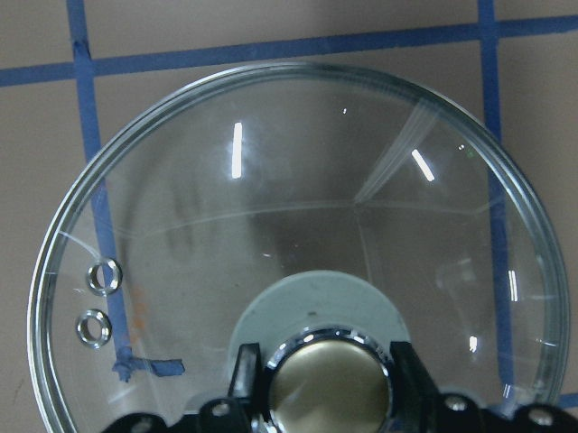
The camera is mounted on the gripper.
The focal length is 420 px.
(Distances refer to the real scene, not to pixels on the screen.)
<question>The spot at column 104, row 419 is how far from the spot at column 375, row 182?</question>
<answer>Approx. 223 millimetres.</answer>
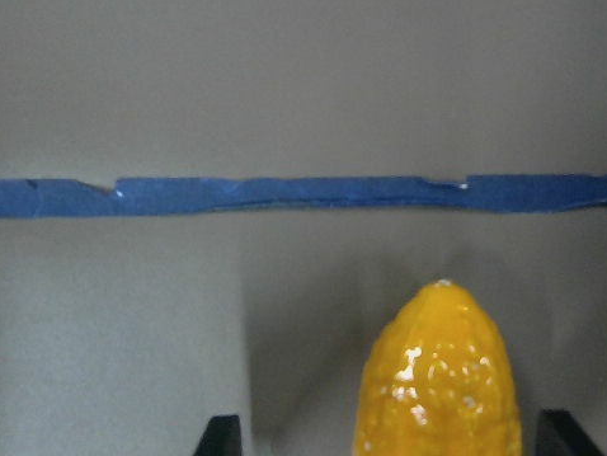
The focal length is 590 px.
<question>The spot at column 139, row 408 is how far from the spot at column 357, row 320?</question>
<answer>Approx. 62 millimetres.</answer>
